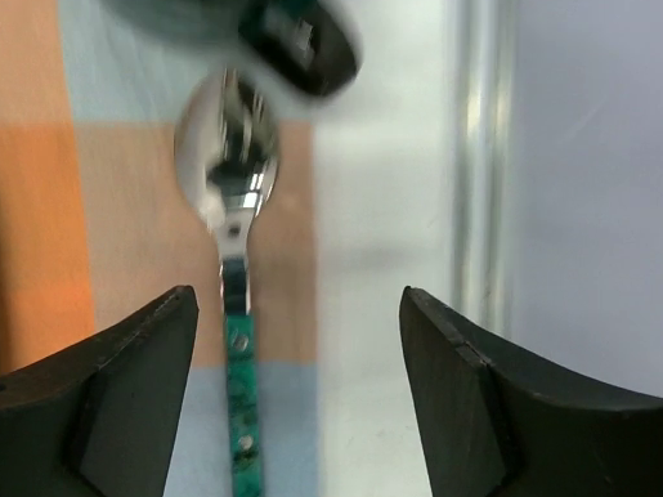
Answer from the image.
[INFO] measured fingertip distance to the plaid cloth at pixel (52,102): 12.4 centimetres
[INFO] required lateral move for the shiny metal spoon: left
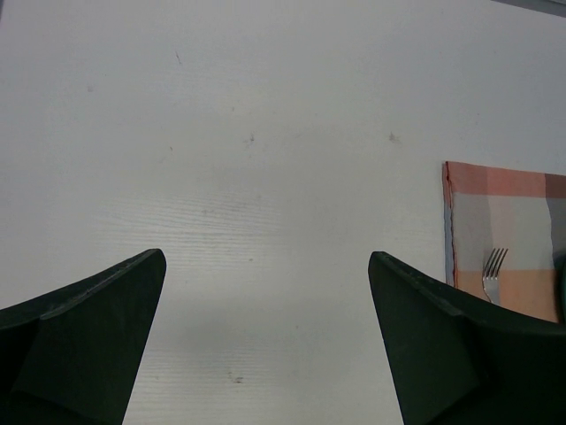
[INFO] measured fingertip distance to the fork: 42.2 centimetres
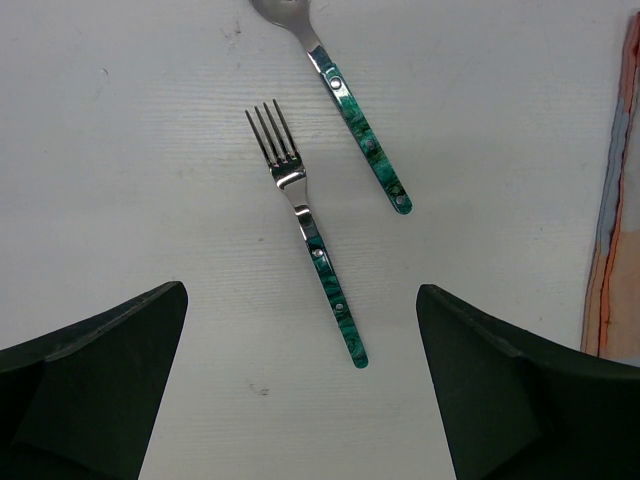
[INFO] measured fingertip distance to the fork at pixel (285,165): 15.0 centimetres
